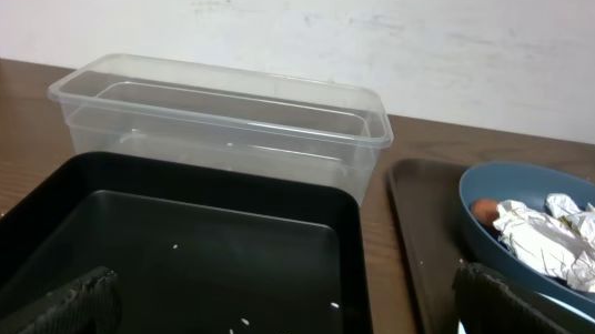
Who is nearer to the camera, the spot at pixel x=490, y=24 or the spot at pixel x=67, y=226?
A: the spot at pixel x=490, y=24
B: the spot at pixel x=67, y=226
B
The spot at pixel x=240, y=208 — depth?
A: 77.8 centimeters
B: 35.6 centimeters
B
At what distance from the camera does the spot at pixel x=258, y=260 appear?
A: 44.8 centimeters
B: 31.1 centimeters
C: 21.5 centimeters
D: 64.7 centimeters
B
What is the depth value of the spot at pixel x=407, y=234?
A: 16.7 centimeters
B: 35.8 centimeters
B
Pick the farther one: the spot at pixel x=190, y=37 or the spot at pixel x=369, y=155.
A: the spot at pixel x=369, y=155
B: the spot at pixel x=190, y=37
B
Report the point-to-point distance between the spot at pixel x=407, y=234 and the spot at pixel x=240, y=208.
A: 16.6 centimeters
B: 9.1 centimeters
A
